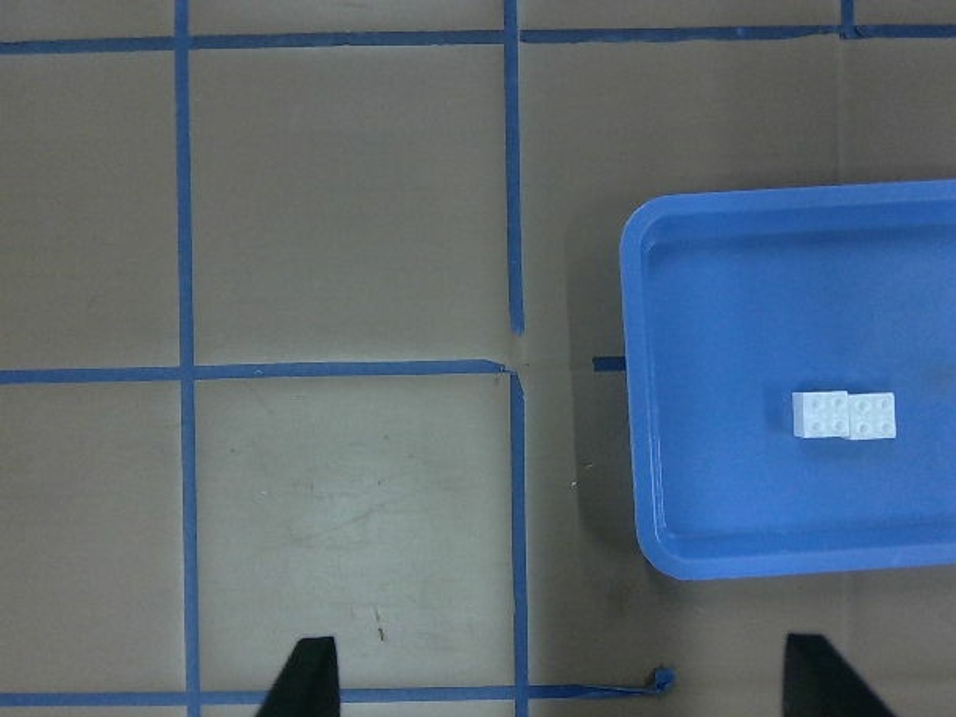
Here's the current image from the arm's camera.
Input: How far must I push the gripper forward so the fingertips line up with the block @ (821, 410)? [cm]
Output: 35.8 cm
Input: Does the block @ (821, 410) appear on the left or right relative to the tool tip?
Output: right
